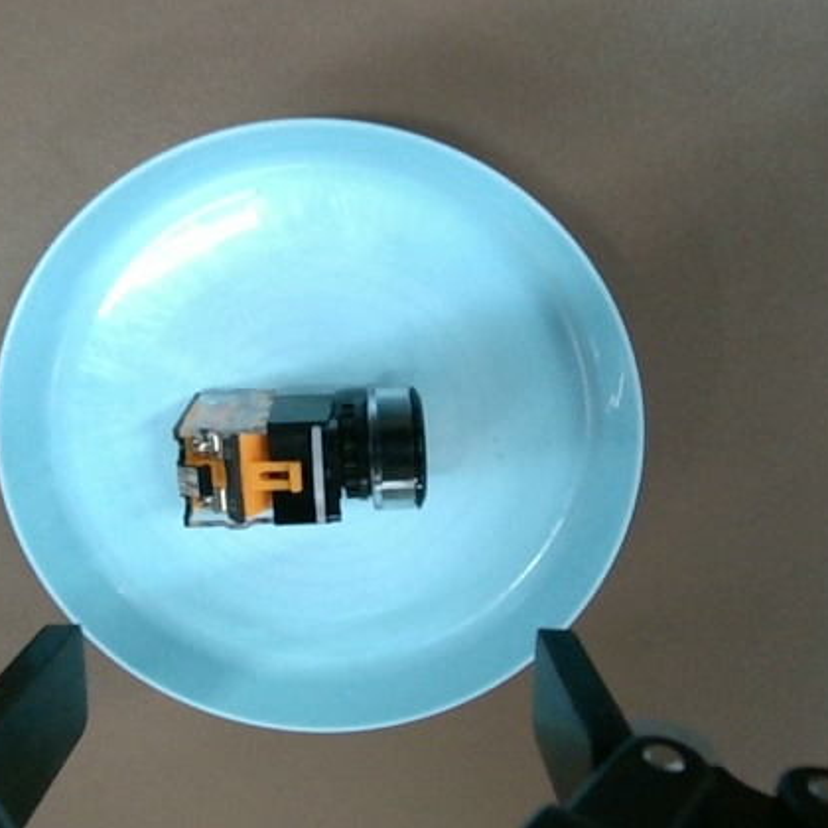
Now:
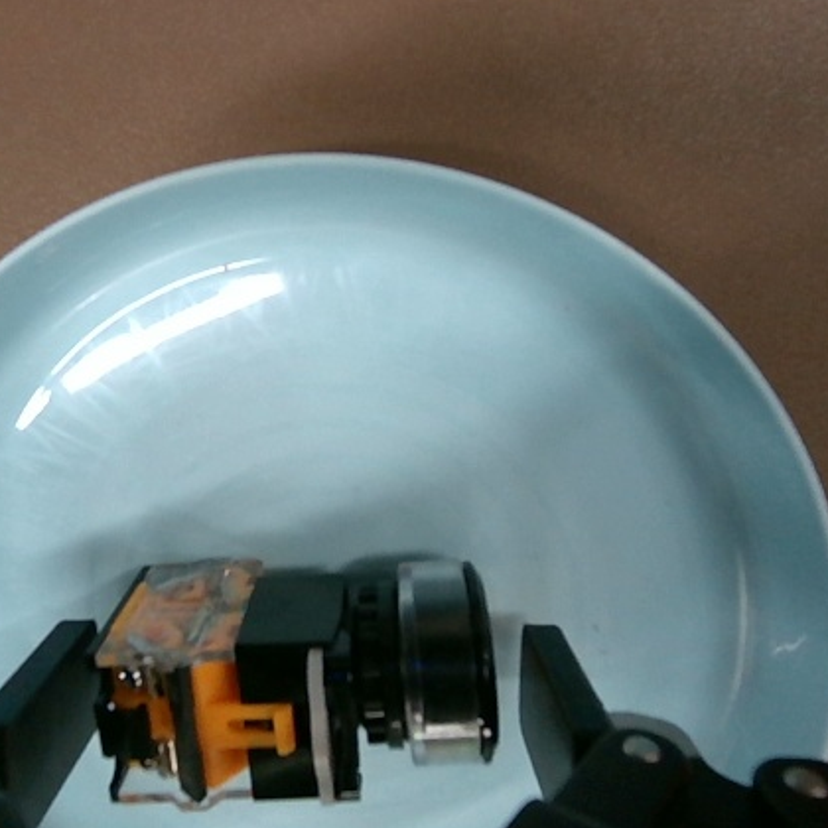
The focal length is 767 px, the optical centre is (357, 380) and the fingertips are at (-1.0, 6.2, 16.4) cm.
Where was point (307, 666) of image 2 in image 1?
[312, 436]
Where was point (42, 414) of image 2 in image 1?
[130, 289]
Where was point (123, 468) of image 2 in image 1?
[183, 326]
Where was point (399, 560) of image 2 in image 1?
[367, 387]
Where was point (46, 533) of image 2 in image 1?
[128, 370]
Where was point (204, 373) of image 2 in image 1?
[240, 262]
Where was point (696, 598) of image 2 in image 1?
[560, 424]
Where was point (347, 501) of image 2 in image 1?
[333, 351]
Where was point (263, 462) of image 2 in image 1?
[278, 323]
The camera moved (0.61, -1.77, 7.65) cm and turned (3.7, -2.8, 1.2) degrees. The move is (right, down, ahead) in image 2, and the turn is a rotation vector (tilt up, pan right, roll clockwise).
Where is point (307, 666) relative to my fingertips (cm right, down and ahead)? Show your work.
Same point in image 1: (312, 436)
Lens distortion: small
With the camera's turn undone = (312, 436) rotated by (-3.7, 2.8, -1.2) degrees = (351, 487)
Shift in y = 487 - 666 = -179 px
Pixels from centre = 487 - 380 = 107 px
Depth = (focal length * move down - pixels from centre * move ahead) / shift = (767 * (-1.77) - 107 * 7.65) / (-179) = (-1357.59 - 818.55) / (-179) = -2176.14 / (-179) = 12.2 cm
Right of the camera = (x - centre x) * depth / focal length = (307 - 357) * 12.2 / 767 = -0.8 cm
Down from the camera = (y - centre y) * depth / focal length = (666 - 380) * 12.2 / 767 = 4.5 cm
Offset = (right, down, depth) - fingertips = (-0.8, 4.5, 12.2) - (-1.0, 6.2, 16.4) = (0.2, -1.7, -4.2) cm
Is that point where the fingertips would close? no
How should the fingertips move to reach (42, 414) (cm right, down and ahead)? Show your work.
Same point in image 1: (130, 289)
Lens distortion: small
With the camera's turn undone = (130, 289) rotated by (-3.7, 2.8, -1.2) degrees = (170, 344)
Shift in x = 170 - 42 = 128 px
Pixels from centre = 170 - 357 = -187 px
Depth = (focal length * move right - pixels from centre * move ahead) / shift = (767 * 0.61 - (-187) * 7.65) / 128 = (467.87 - (-1430.55)) / 128 = 1898.42 / 128 = 14.8 cm
Right of the camera = (x - centre x) * depth / focal length = (42 - 357) * 14.8 / 767 = -6.1 cm
Down from the camera = (y - centre y) * depth / focal length = (414 - 380) * 14.8 / 767 = 0.7 cm
Offset = (right, down, depth) - fingertips = (-6.1, 0.7, 14.8) - (-1.0, 6.2, 16.4) = (-5.1, -5.5, -1.6) cm
Is that point where the fingertips would close? no
